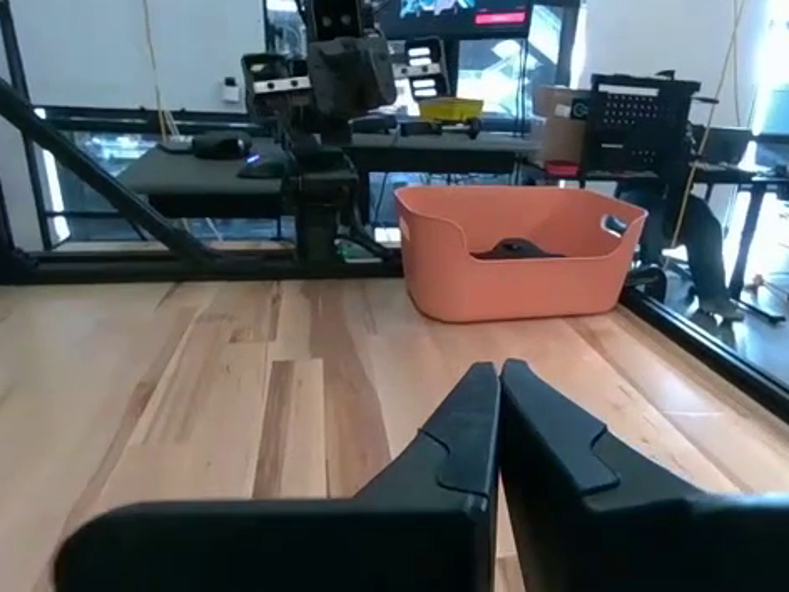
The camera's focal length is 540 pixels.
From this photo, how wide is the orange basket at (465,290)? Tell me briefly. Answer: It's about 10 inches across.
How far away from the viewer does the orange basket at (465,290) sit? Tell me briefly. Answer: Estimated at 22 inches.
